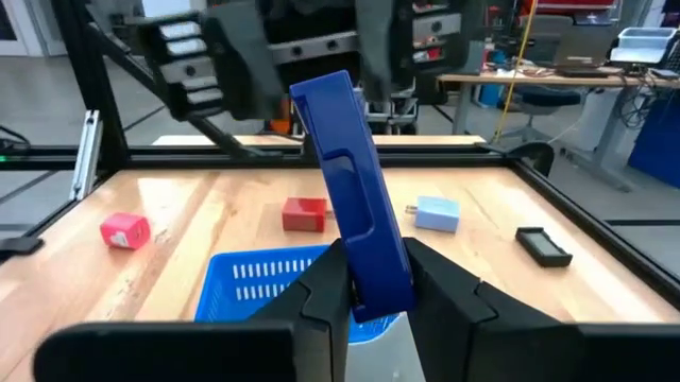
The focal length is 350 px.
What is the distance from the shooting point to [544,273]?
38.0 cm

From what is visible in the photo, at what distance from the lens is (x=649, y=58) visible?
2.118 m

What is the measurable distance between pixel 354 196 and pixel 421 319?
0.035m

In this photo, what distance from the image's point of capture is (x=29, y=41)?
467.2 cm

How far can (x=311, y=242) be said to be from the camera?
1.387 ft

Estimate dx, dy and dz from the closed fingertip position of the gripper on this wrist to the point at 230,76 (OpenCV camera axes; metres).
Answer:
(-0.069, -0.080, 0.071)

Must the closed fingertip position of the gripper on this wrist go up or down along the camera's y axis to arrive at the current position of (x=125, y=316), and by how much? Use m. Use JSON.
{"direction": "down", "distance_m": 0.096}

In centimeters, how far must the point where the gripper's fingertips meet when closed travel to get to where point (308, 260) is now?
22.8

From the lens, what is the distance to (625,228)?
1953 mm

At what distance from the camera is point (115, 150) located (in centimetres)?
57.8

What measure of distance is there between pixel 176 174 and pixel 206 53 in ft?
1.488

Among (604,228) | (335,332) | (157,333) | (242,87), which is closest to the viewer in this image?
(157,333)

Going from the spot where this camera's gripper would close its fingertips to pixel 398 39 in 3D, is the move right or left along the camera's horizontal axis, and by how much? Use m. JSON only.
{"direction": "right", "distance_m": 0.021}

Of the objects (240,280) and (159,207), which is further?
(159,207)

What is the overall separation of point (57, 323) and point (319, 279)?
35.8cm

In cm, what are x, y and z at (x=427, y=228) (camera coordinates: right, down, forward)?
(11.4, 4.6, 45.2)

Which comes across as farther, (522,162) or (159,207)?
(522,162)

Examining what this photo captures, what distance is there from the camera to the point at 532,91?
267.1 centimetres

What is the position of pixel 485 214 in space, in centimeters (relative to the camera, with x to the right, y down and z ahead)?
(20.5, 3.0, 48.7)

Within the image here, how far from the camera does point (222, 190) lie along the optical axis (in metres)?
0.538

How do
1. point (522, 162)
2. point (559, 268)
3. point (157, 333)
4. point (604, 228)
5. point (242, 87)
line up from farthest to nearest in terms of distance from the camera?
point (522, 162) > point (604, 228) > point (559, 268) > point (242, 87) > point (157, 333)

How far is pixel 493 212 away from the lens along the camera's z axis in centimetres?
49.3

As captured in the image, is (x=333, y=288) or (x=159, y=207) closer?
(x=333, y=288)

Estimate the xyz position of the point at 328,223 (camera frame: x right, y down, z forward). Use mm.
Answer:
(-17, 40, 461)

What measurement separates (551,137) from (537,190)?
2.913 metres

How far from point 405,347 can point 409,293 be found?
17.5cm

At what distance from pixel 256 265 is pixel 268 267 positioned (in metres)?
0.011
